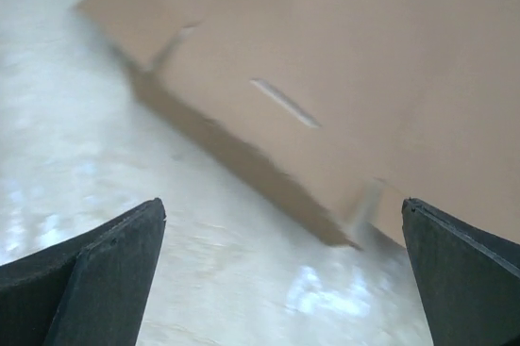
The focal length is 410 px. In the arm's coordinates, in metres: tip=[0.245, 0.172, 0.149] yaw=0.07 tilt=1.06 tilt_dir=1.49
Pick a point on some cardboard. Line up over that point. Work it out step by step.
Cardboard: at (341, 46)
Spot straight below the gripper: (231, 208)
Gap right in the picture ≈ 0.085 m
Gap up in the picture ≈ 0.130 m
Picture right, in the arm's axes = (cos(yaw), sin(yaw)) = (cos(0.07), sin(0.07)) = (0.998, 0.070)
Picture up, in the arm's axes = (-sin(yaw), cos(yaw)) = (-0.070, 0.998)
Move = gap right × picture right + gap up × picture up = 0.085 × (0.998, 0.070) + 0.130 × (-0.070, 0.998) = (0.076, 0.136) m
Goal = tip + move = (0.245, 0.172) + (0.076, 0.136) = (0.321, 0.308) m
Length of the move = √(0.076² + 0.136²) = 0.156 m
Lined up to begin with (within 0.02 m)? 0.156 ≥ 0.02, so no
